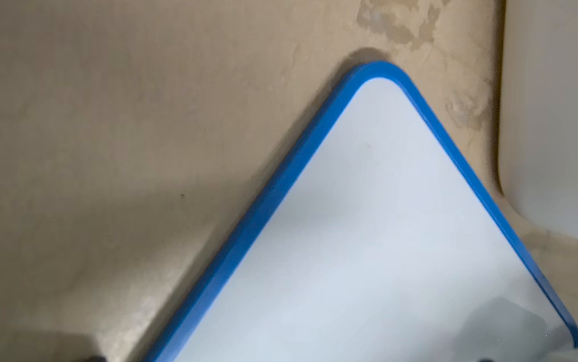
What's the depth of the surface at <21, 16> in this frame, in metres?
0.071 metres
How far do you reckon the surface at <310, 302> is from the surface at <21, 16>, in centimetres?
10.1 centimetres
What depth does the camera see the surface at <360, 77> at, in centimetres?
12.3 centimetres
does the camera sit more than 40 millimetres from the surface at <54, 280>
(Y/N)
Y
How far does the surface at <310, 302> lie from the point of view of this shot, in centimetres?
12.4 centimetres
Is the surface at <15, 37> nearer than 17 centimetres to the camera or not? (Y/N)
Y
